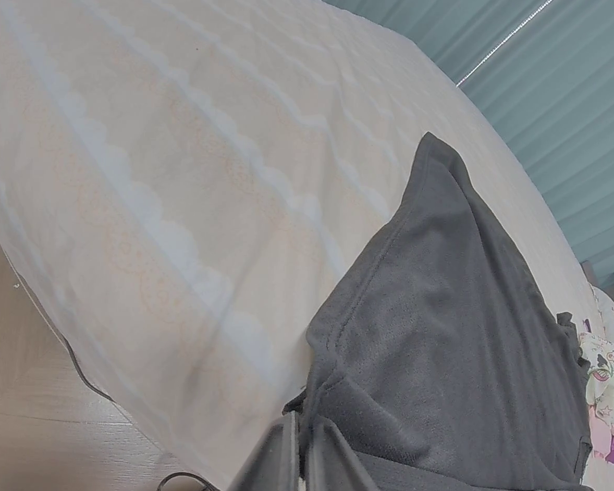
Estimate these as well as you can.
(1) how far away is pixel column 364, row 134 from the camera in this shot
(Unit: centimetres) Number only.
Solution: 26.2
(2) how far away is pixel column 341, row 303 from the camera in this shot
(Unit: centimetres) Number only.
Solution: 14.2
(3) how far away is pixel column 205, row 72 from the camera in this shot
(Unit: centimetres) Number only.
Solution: 18.9
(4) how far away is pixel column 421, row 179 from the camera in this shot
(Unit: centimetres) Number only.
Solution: 25.9
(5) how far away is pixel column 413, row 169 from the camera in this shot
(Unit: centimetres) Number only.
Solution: 27.2
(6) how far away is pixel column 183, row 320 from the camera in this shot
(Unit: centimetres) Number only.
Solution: 10.7
